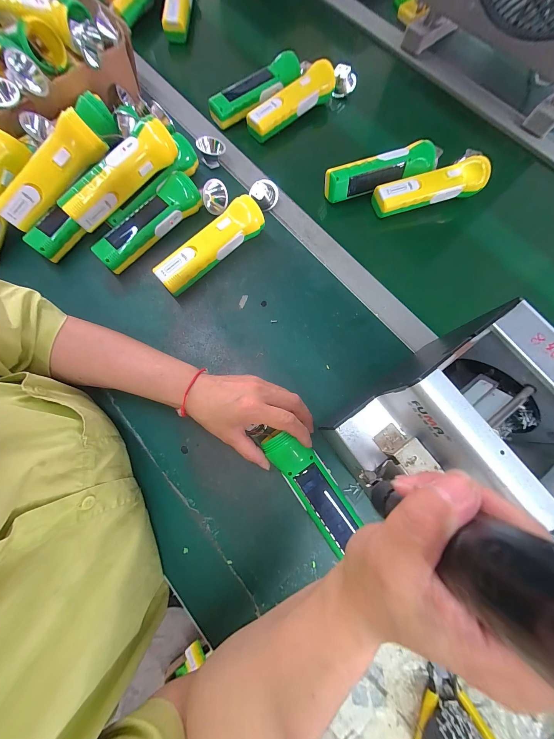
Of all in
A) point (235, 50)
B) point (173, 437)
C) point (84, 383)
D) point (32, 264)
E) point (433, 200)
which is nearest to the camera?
point (84, 383)

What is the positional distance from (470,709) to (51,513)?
417 mm

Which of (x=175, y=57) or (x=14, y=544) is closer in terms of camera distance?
(x=14, y=544)

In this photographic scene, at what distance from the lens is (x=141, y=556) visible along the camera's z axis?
245 millimetres

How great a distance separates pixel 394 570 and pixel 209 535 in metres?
0.241

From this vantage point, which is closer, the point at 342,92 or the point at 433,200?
the point at 433,200

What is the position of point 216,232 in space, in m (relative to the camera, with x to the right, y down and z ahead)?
(-0.081, -0.182, 0.333)

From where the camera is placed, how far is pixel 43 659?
15.6cm

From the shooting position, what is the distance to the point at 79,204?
0.301 m

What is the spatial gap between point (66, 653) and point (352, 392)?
1.053ft

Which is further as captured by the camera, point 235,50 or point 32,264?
point 235,50

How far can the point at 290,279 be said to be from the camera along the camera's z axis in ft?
1.204

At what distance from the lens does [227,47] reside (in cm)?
56.0

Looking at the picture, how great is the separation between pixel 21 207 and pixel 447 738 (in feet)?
2.346

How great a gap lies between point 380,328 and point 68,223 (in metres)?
0.439

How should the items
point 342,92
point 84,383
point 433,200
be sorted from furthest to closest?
point 342,92 > point 433,200 > point 84,383

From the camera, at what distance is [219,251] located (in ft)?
1.097

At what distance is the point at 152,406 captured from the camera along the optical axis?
0.328 metres

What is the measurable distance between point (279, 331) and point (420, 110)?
2.060ft

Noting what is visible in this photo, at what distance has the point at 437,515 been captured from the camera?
11.2cm

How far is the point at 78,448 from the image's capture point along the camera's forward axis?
8.63 inches

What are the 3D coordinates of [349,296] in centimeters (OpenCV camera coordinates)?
(10.1, -10.6, 36.6)

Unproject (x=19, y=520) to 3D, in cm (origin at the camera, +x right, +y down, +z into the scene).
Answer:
(-17.8, 10.3, 17.8)
